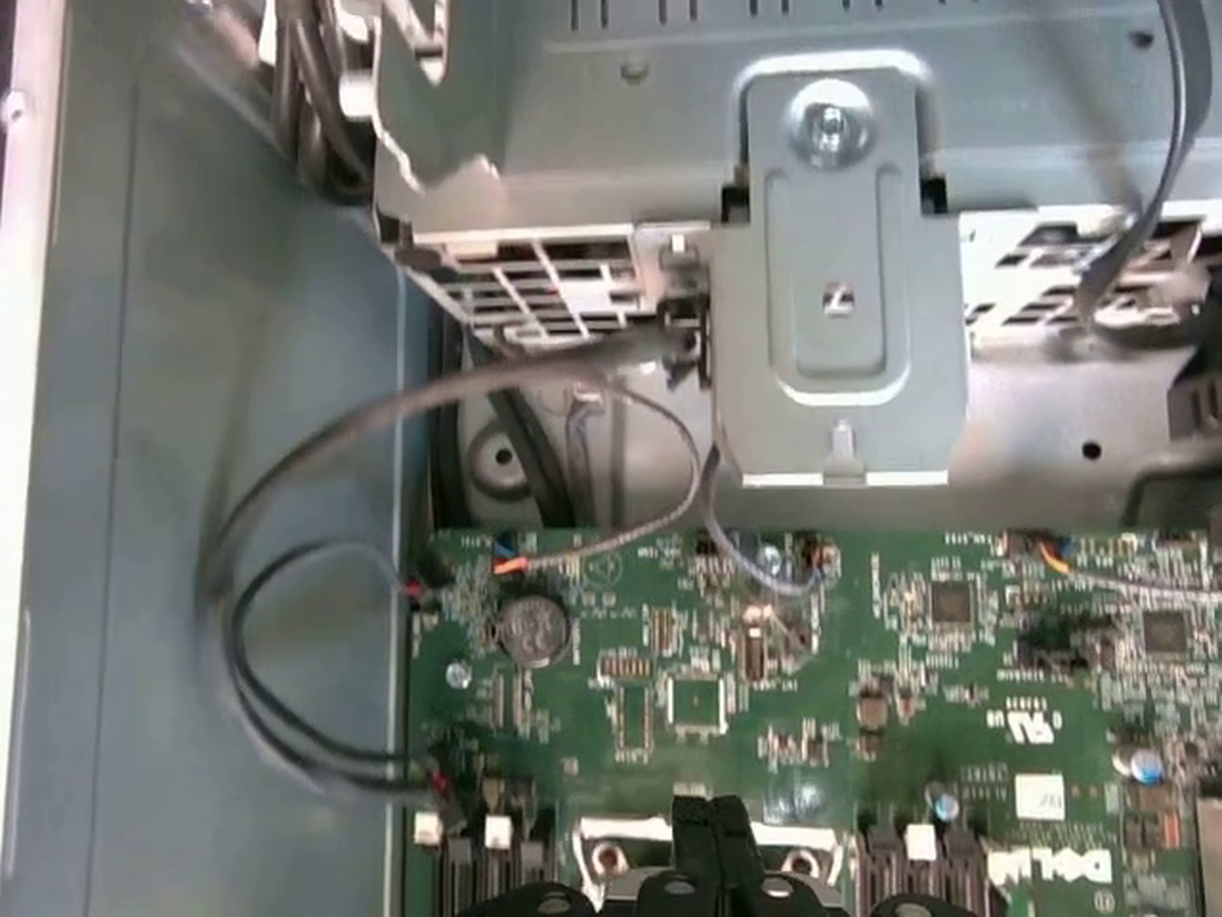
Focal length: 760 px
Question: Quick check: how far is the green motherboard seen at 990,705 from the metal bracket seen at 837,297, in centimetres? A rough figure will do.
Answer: 14 centimeters.

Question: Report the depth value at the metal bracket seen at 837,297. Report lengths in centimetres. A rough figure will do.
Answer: 15 centimeters.

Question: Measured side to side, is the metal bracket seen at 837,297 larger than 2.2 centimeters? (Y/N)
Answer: Y.

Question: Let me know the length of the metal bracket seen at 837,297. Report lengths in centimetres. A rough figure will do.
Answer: 8 centimeters.

